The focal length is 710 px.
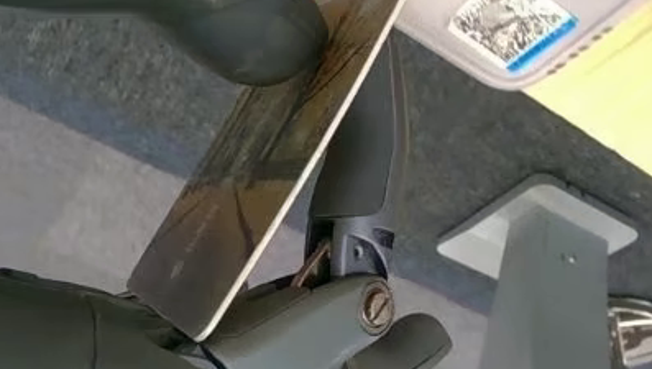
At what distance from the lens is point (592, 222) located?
1438 millimetres

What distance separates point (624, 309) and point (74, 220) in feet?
4.25

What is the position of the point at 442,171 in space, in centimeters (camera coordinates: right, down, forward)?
(22.7, -2.7, 139.9)

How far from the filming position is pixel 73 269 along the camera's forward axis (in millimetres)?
1728

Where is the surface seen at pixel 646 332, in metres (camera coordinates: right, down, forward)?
(0.783, 0.361, 1.772)

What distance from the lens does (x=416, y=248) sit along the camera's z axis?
1.61 metres

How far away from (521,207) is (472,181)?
4.33 inches

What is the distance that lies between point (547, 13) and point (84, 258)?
1653mm

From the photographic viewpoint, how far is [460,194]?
1454 mm

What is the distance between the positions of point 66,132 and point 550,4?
1289mm

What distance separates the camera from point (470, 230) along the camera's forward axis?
1.49 meters

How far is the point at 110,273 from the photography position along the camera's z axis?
5.665 feet

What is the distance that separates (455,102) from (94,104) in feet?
2.14

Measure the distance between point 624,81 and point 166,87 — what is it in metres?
1.09

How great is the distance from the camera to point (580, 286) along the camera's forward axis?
137.2 centimetres

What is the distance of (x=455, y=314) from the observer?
71.30 inches

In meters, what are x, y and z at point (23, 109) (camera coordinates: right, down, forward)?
(-0.563, -0.141, 1.289)

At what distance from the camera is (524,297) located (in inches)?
51.44
